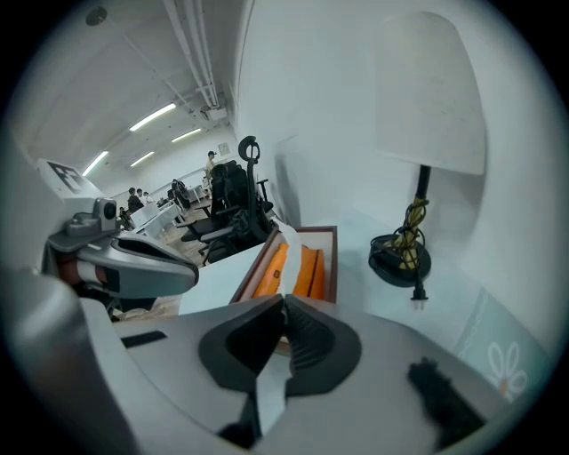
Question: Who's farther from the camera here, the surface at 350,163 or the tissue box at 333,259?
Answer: the surface at 350,163

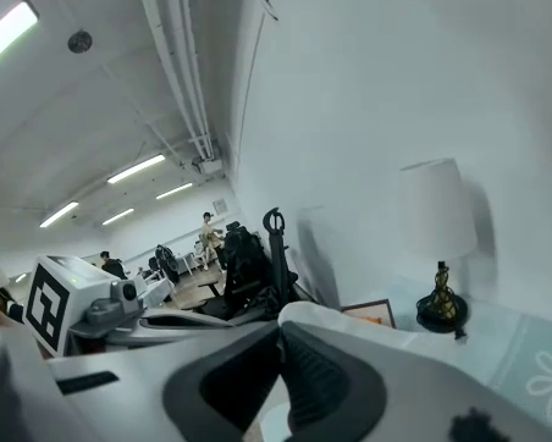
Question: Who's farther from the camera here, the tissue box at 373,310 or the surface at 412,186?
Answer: the tissue box at 373,310

